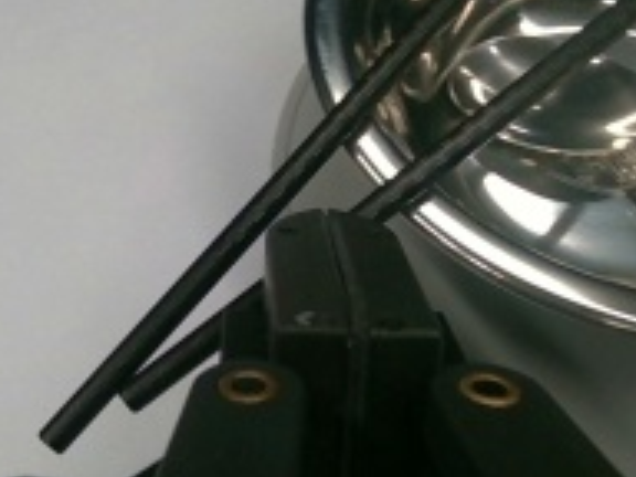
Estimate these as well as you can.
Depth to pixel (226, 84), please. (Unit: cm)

19.9 cm

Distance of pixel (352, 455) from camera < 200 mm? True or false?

true

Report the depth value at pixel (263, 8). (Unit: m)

0.212 m

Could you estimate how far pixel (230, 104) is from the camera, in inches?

7.7 in

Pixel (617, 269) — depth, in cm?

15.8 cm

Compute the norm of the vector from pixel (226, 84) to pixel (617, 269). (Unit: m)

0.109 m

